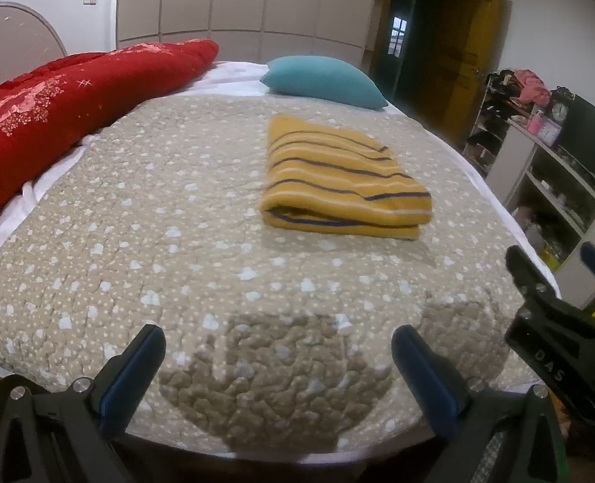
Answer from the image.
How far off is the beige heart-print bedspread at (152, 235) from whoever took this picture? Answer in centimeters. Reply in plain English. The z-distance from the camera to the beige heart-print bedspread at (152, 235) is 27.1 cm.
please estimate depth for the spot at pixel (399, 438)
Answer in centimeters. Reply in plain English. In camera coordinates, the spot at pixel (399, 438) has a depth of 17.4 cm.
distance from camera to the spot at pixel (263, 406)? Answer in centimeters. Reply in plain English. The spot at pixel (263, 406) sits 17.8 cm from the camera.
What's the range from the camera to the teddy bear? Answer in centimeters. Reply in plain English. I don't see a teddy bear.
